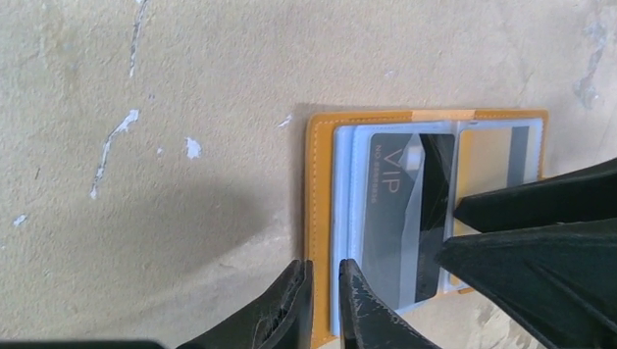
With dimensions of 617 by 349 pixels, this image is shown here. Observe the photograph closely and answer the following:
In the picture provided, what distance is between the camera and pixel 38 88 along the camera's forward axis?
125mm

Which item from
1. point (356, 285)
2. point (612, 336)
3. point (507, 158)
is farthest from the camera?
point (507, 158)

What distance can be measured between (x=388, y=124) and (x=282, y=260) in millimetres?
73

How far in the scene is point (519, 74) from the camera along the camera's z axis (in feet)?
0.775

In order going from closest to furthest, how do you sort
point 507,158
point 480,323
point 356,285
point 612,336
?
point 356,285 → point 612,336 → point 507,158 → point 480,323

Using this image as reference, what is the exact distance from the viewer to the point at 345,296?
0.104 m

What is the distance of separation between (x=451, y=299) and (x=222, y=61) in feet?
0.605

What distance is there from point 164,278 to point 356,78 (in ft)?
0.356

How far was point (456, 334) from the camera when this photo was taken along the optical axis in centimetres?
24.9

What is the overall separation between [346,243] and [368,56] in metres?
0.080

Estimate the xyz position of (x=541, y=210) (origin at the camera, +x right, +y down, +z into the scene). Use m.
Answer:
(0.111, 0.017, 0.189)

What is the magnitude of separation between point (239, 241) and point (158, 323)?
40 mm

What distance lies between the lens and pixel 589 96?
0.282 meters

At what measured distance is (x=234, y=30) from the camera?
0.493 feet

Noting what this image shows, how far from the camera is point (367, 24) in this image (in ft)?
0.582

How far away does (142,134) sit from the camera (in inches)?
5.54

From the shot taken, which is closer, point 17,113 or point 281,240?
point 17,113

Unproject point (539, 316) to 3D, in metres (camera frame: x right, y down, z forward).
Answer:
(0.091, 0.056, 0.156)

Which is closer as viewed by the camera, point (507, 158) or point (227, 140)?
point (227, 140)

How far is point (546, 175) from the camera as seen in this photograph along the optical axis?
0.891 feet

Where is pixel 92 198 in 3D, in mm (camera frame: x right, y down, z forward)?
(-67, 8, 136)

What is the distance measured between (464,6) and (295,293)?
170mm
